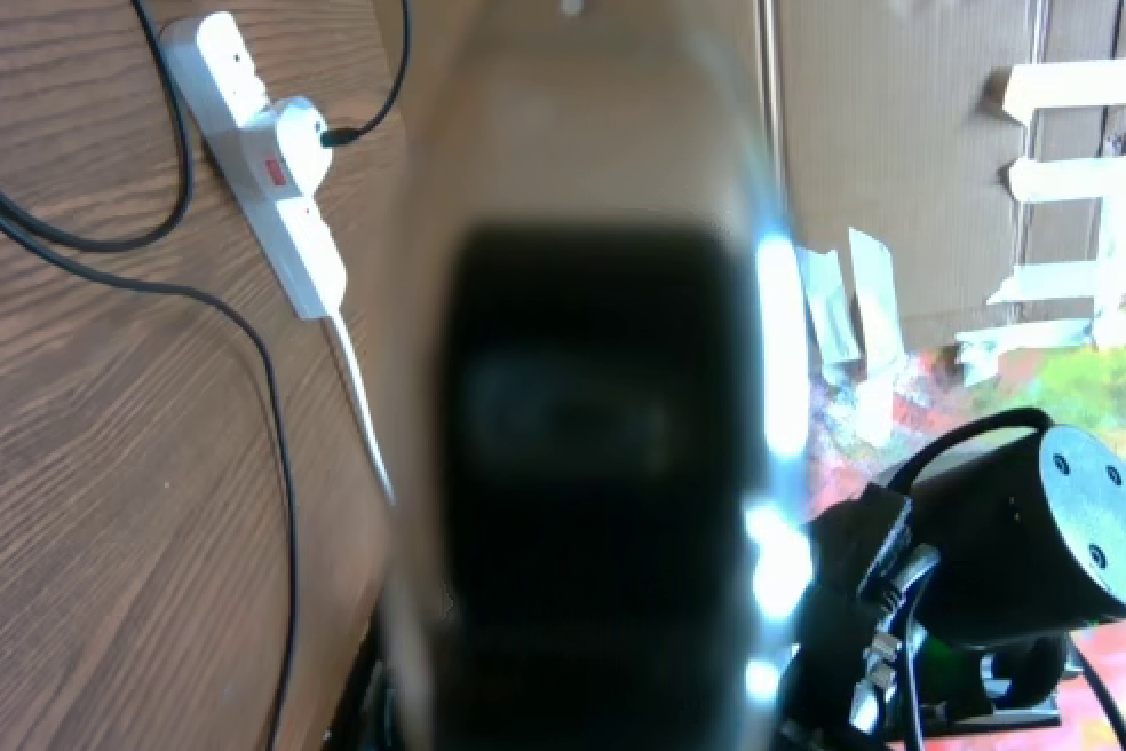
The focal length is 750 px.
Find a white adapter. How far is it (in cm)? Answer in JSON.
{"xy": [262, 136], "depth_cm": 44.1}
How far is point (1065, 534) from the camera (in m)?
0.203
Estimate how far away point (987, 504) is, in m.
0.218
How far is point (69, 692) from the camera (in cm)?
29.4
